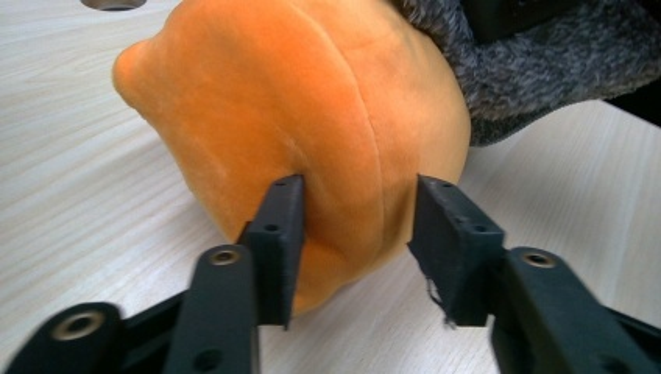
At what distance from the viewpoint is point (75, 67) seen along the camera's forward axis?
219 millimetres

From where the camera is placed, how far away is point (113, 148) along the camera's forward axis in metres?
0.18

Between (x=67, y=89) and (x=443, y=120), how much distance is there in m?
0.22

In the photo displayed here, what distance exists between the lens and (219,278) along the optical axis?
61 millimetres

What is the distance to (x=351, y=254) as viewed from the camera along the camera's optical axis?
0.10 meters

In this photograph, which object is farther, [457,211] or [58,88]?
[58,88]

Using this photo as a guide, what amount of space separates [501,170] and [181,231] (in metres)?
0.20

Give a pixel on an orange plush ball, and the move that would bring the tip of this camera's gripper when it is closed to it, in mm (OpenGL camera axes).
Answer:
(312, 102), offset (-14, 28, 31)

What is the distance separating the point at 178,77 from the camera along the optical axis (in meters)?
0.10

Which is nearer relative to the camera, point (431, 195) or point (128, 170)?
point (431, 195)

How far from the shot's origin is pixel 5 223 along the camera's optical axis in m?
0.14

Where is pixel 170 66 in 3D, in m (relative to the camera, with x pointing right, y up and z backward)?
(-0.045, 0.034, -0.095)

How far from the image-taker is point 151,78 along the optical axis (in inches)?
3.96

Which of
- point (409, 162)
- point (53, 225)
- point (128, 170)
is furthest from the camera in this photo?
point (128, 170)

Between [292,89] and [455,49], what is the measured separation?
72 mm

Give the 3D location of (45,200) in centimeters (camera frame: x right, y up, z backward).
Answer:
(-13.2, -0.6, -15.5)

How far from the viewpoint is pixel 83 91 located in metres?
0.21

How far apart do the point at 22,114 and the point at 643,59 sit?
11.43 inches
